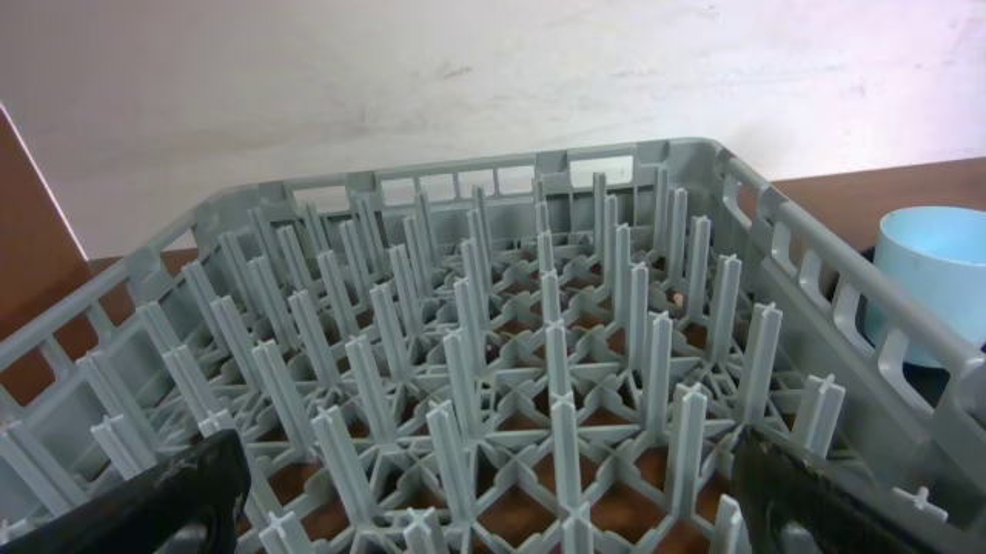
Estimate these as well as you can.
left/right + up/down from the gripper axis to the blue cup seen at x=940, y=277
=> right 255 mm / down 52 mm
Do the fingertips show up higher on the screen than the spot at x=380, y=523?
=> yes
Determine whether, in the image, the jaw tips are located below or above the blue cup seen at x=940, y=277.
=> below
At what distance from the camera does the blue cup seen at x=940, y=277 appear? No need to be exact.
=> 282 mm
